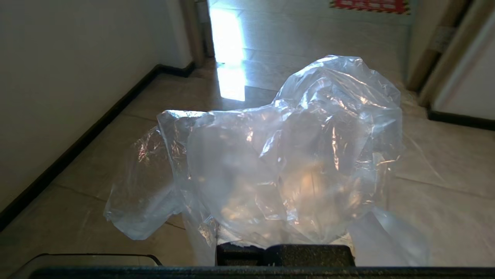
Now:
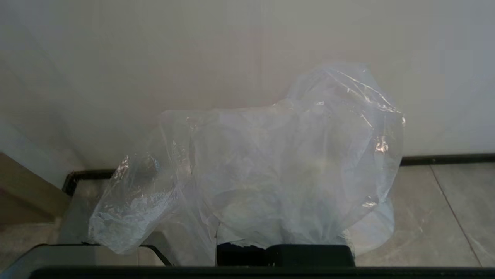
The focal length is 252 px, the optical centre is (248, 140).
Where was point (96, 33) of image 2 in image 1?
out of view
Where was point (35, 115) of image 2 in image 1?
out of view
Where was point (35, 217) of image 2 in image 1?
out of view
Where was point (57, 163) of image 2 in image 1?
out of view
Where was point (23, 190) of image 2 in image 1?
out of view
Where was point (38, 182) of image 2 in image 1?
out of view
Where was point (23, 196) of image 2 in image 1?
out of view
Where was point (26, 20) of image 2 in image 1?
out of view
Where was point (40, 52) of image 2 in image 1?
out of view
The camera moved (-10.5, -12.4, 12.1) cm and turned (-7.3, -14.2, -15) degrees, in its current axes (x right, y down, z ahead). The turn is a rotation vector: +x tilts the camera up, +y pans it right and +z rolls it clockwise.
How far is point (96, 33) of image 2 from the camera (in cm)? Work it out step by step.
Match in image 1: out of view, so can't triangulate
Depth ≈ 44.7 cm
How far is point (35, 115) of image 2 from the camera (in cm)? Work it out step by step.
Match in image 1: out of view, so can't triangulate
Depth ≈ 61.6 cm
